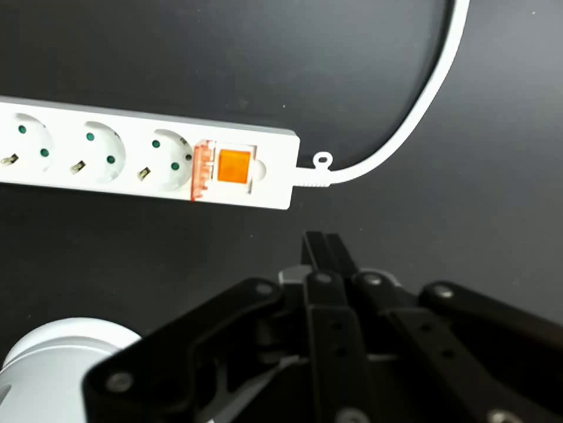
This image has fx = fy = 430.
Where along the depth axis is the spot at pixel (284, 231), counting from the camera, in centimeters? Roughly is fine.
Answer:
33
Quick one: depth of the spot at pixel (492, 277), in centimeters? Roughly is fine.
Answer:
38
How far apart are the spot at pixel (492, 277) and the spot at pixel (284, 231) in real space, point to point, in centimeters? Roughly is fine.
Answer:
18
